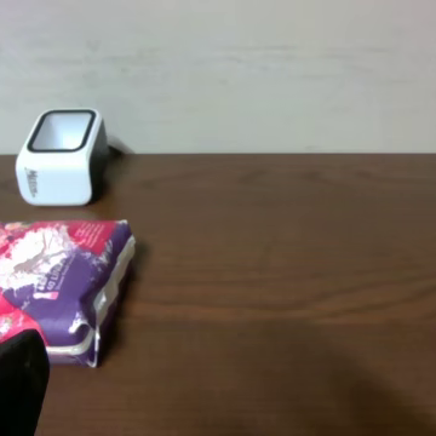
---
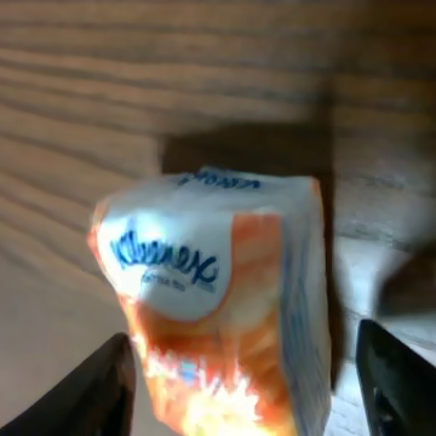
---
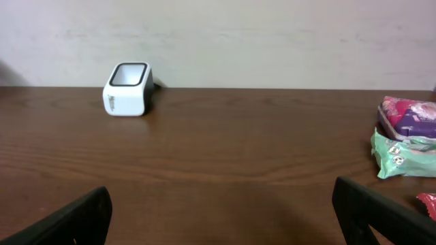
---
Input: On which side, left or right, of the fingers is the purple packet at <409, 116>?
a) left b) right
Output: b) right
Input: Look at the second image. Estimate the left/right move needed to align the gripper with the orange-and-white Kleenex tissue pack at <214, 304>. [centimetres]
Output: 0.4 cm to the left
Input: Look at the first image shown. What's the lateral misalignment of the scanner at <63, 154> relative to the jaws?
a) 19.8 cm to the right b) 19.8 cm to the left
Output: b) 19.8 cm to the left
